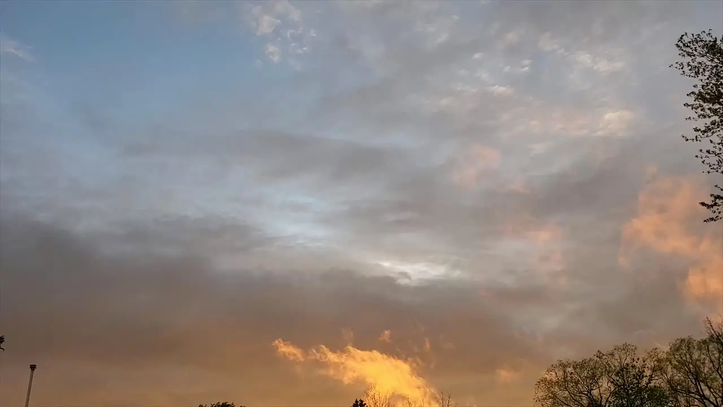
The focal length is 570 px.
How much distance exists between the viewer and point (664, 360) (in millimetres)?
63594

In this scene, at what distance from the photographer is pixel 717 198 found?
27.3 m

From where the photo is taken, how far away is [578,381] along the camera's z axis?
70.2m

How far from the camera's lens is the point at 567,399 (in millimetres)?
69938

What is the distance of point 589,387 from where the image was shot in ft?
228

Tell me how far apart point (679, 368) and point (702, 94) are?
44.8 m

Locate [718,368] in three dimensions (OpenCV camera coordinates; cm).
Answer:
(3686, 1699, 5906)

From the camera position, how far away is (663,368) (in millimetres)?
63719

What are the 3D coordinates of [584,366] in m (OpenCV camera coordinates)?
(27.54, 20.02, 70.56)

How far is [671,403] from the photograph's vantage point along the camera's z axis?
63281 millimetres

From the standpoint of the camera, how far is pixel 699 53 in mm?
27797

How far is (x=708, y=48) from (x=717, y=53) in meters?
0.48

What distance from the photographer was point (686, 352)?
202 ft

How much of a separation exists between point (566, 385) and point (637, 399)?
791 centimetres

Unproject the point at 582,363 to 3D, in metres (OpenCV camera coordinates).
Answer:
(27.31, 19.71, 70.69)
